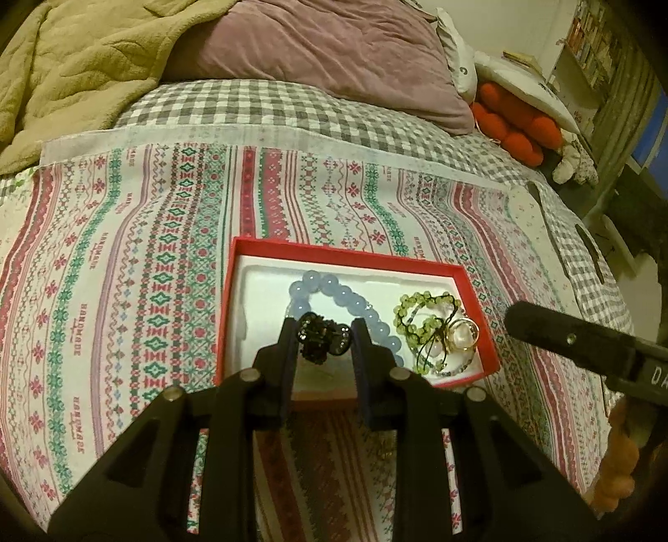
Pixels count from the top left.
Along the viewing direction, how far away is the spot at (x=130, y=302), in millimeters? 146 millimeters
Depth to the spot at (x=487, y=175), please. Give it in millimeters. 455 millimeters
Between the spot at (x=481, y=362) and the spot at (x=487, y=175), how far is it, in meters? 0.470 meters
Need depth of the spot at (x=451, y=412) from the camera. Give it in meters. 0.063 meters
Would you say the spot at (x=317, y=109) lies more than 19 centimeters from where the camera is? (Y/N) Y
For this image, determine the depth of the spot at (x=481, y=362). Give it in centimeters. 15.3 centimeters
